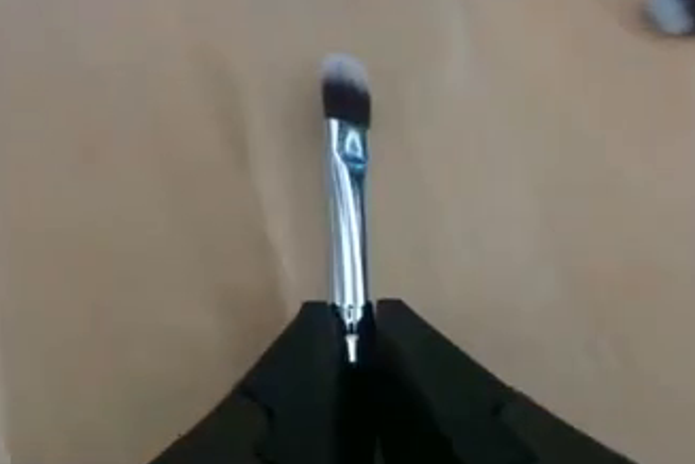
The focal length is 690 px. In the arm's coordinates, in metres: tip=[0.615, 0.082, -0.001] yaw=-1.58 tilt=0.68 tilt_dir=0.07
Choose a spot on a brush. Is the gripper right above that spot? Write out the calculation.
Brush: pixel (345, 173)
Going straight down, the gripper lands at: (352, 333)
Offset right in the picture ≈ 0.000 m
Offset up in the picture ≈ 0.027 m
Picture right, in the arm's axes = (cos(yaw), sin(yaw)) = (cos(-1.58), sin(-1.58)) = (-0.009, -1.000)
Picture up, in the arm's axes = (-sin(yaw), cos(yaw)) = (1.000, -0.009)
Move = offset right × picture right + offset up × picture up = 0.000 × (-0.009, -1.000) + 0.027 × (1.000, -0.009) = (0.027, 0.000) m
Goal = tip + move = (0.615, 0.082) + (0.027, 0.000) = (0.642, 0.082) m
Length of the move = √(0.027² + 0.000²) = 0.027 m
Lined up (within 0.02 m)? 0.027 ≥ 0.02, so no
